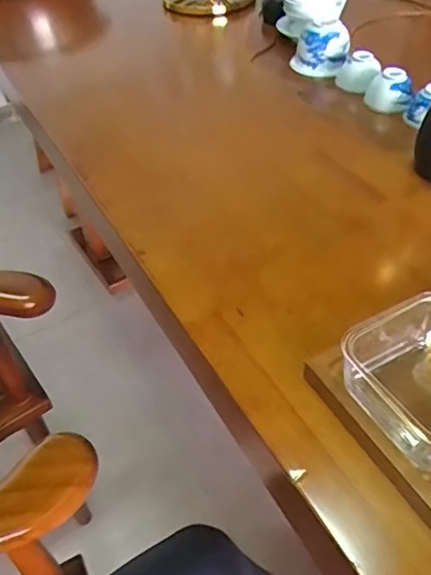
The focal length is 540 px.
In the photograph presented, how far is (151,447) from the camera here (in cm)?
118.3

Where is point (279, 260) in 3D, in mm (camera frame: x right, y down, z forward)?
(61, -25, 515)

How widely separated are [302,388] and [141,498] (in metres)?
0.814

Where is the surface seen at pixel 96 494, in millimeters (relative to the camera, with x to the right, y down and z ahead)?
(-246, 427, 1110)

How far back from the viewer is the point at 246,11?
1.042m

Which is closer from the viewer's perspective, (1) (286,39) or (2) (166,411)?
(1) (286,39)

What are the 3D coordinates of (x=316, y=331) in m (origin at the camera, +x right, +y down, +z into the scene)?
(0.087, 0.038, 0.470)

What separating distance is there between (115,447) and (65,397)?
0.219 m

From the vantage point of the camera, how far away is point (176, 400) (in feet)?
4.079

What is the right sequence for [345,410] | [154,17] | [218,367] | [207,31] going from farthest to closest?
[154,17] → [207,31] → [218,367] → [345,410]

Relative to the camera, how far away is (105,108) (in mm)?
1467

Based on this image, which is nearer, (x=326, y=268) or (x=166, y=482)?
(x=326, y=268)

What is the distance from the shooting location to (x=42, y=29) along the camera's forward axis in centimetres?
119.9

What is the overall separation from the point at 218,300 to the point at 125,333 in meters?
1.140

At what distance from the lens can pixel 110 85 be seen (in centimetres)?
142.7

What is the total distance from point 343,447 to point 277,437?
1.82 inches

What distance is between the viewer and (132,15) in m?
1.344

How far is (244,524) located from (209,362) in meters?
0.766

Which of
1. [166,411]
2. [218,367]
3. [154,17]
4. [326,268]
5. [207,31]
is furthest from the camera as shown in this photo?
[154,17]

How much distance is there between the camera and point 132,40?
4.501 feet

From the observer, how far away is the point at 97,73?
1362 mm

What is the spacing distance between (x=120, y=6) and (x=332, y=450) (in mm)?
1264

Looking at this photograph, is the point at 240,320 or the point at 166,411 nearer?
the point at 240,320
